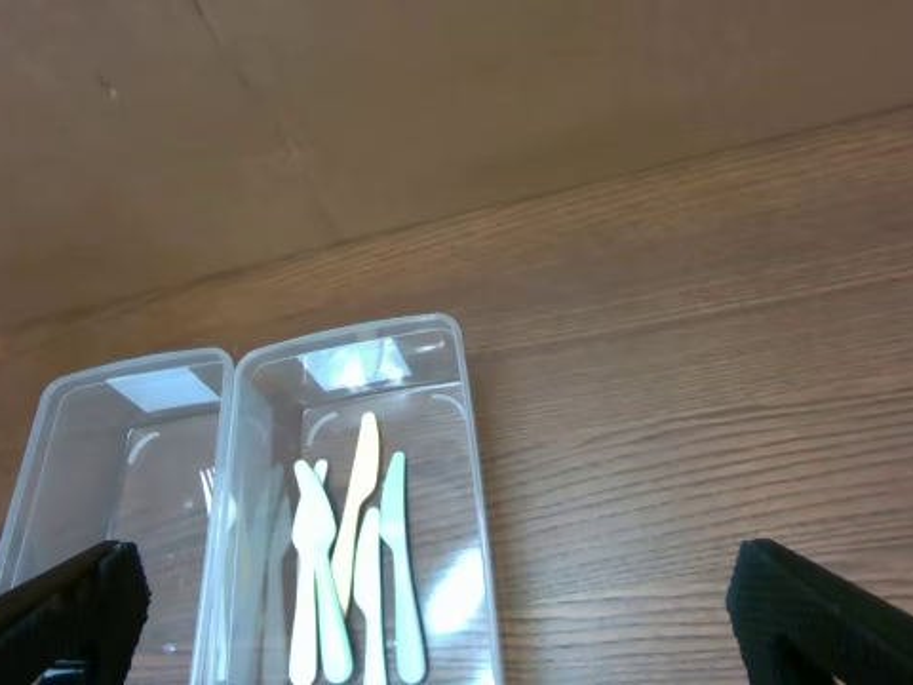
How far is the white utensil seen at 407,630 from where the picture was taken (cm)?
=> Approx. 45.1 cm.
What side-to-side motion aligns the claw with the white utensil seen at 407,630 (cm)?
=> Left: 1.8 cm.
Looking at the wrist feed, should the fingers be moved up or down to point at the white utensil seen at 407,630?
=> Down.
